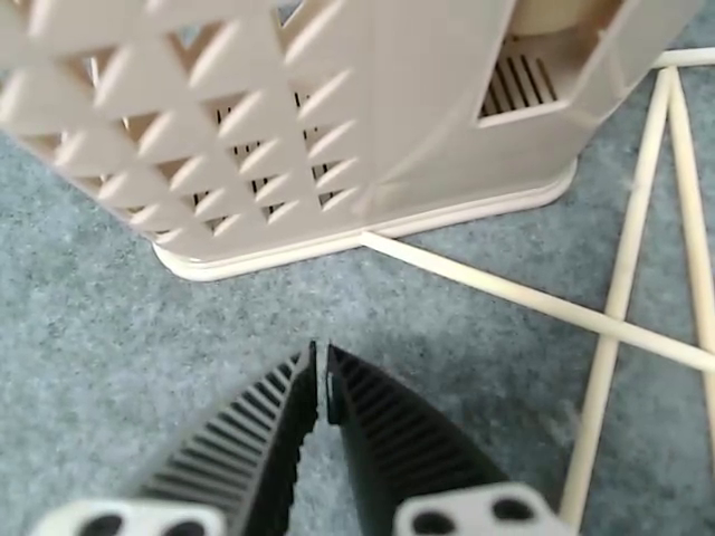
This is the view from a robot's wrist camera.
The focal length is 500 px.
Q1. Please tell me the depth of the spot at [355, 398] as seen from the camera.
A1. 10.9 cm

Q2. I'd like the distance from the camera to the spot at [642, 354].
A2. 15.5 cm

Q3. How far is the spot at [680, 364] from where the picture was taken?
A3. 15.3 cm

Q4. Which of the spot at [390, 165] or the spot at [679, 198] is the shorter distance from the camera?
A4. the spot at [390, 165]

